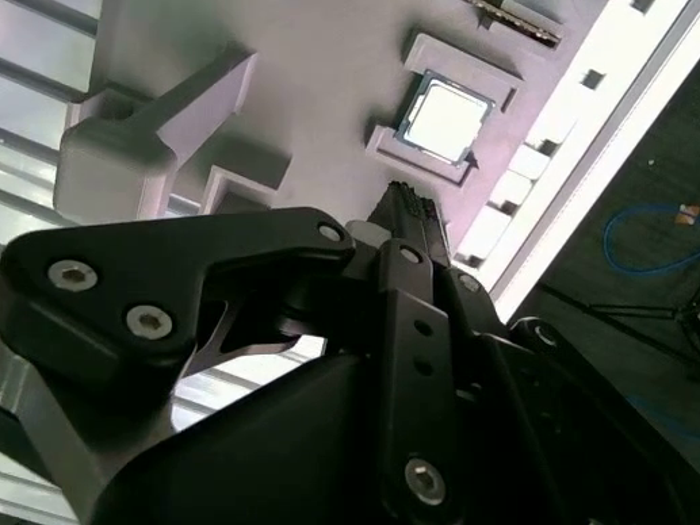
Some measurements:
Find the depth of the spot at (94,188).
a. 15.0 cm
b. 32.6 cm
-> a
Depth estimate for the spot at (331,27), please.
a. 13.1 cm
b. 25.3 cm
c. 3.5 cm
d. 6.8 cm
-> b
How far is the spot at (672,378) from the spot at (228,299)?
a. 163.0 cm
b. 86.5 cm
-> a
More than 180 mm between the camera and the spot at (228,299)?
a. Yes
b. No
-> b
